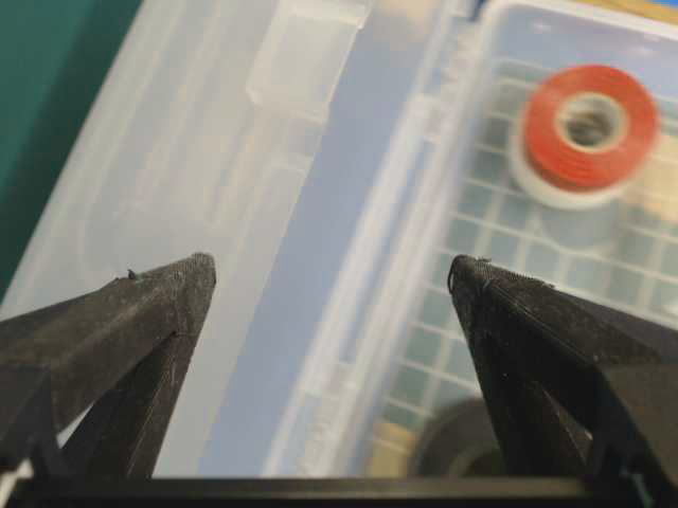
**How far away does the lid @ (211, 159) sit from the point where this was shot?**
I'd say 36.3 centimeters.

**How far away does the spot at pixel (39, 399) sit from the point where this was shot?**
I'd say 9.0 centimeters.

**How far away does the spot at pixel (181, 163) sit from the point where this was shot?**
I'd say 35.8 centimeters.

